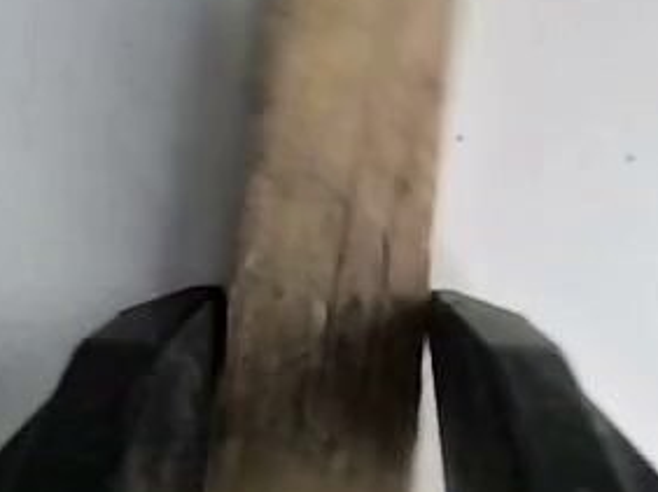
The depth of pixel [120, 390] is 6.8 cm.
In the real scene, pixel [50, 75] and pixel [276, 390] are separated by 5.7 cm, point to point.
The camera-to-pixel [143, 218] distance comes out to 10.3 cm.
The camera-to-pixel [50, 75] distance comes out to 10.2 cm.
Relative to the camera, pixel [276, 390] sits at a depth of 8.8 cm.
